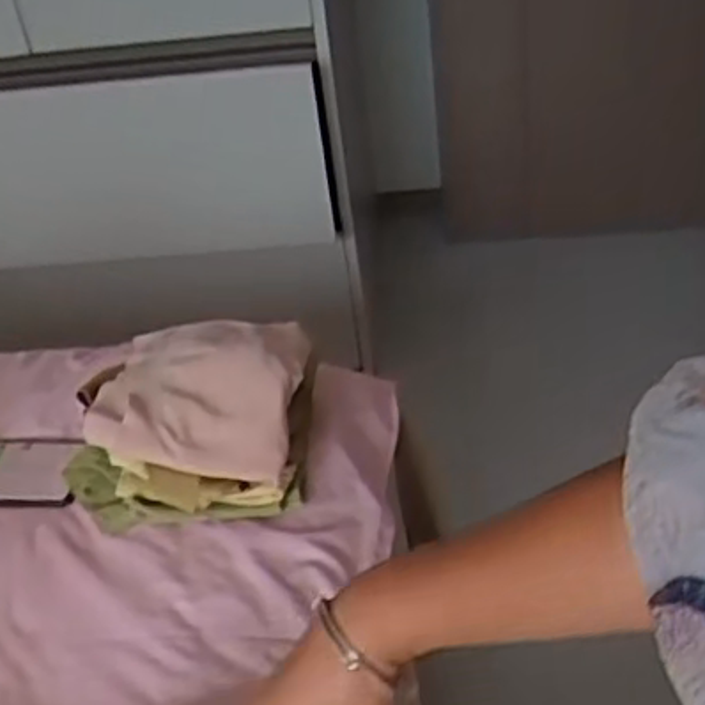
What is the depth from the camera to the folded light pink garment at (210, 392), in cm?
85.0
